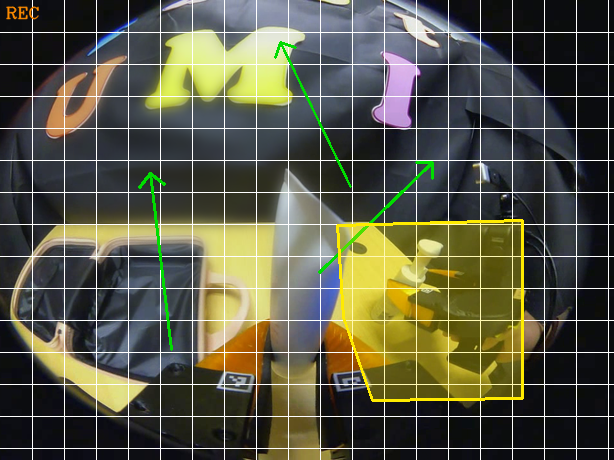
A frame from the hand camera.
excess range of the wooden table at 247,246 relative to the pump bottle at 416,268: 8 inches
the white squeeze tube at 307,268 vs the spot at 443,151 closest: The white squeeze tube at 307,268
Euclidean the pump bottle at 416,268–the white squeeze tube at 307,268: 9 inches
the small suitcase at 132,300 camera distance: 9 inches
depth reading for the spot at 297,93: 15 inches
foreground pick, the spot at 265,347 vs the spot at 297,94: The spot at 265,347
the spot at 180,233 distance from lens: 17 inches
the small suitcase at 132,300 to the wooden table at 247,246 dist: 11 inches
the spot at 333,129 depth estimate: 18 inches
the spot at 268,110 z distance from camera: 15 inches
